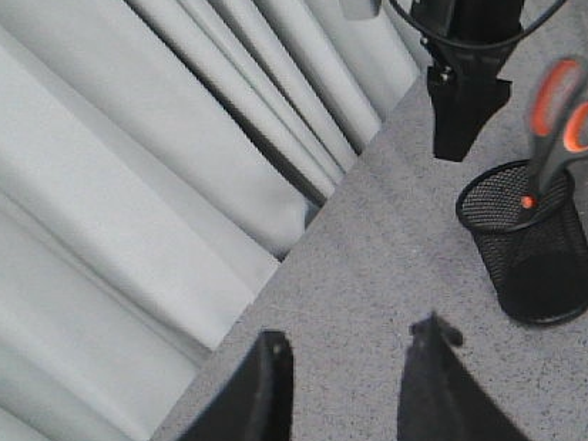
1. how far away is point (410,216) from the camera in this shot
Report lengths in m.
0.745
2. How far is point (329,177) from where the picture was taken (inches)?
35.4
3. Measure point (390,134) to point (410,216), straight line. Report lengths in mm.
189
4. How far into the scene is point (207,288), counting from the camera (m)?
0.759
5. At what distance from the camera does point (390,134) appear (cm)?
90.0
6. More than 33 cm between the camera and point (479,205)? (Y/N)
Y
